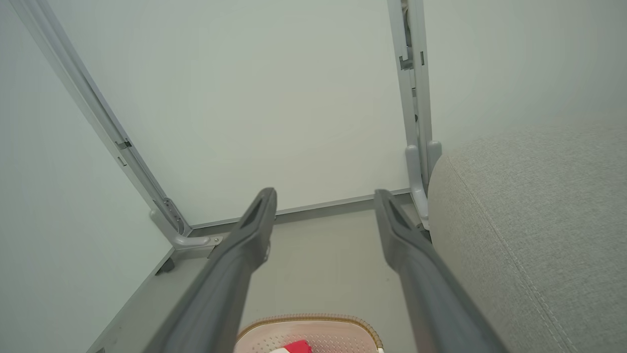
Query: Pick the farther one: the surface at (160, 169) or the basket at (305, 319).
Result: the surface at (160, 169)
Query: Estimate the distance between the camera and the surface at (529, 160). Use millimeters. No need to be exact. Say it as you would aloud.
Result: three hundred fifty-five millimetres
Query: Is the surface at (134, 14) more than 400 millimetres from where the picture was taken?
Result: yes
